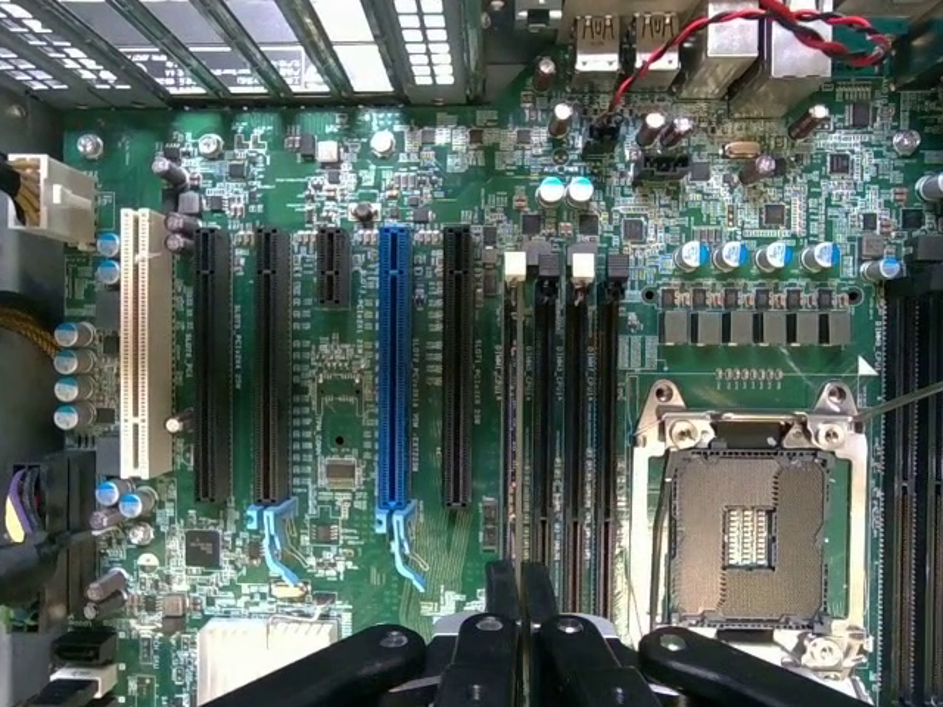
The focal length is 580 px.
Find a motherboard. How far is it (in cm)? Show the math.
Location: (401, 349)
Opposite edges: (69, 390), (884, 386)
Apparent size = √((884 − 69)² + (390 − 386)²) = 815 px
Physical size ≈ 26.8 cm
Distance = focal length × physical size ÷ apparent size = 580 × 26.8 ÷ 815 = 19.1 cm
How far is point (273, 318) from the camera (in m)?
0.191
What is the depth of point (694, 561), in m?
0.190
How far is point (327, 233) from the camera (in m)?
0.186
